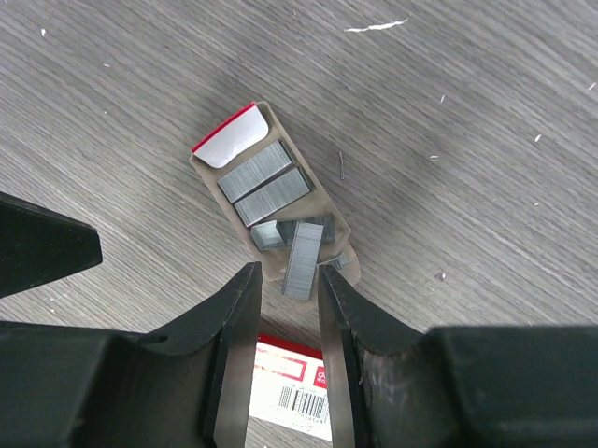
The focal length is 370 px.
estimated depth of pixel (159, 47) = 17.1 cm
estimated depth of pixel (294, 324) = 18.2 cm
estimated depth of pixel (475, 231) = 16.3 cm
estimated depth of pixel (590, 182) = 15.3 cm
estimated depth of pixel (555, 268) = 16.0 cm
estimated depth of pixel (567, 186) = 15.4 cm
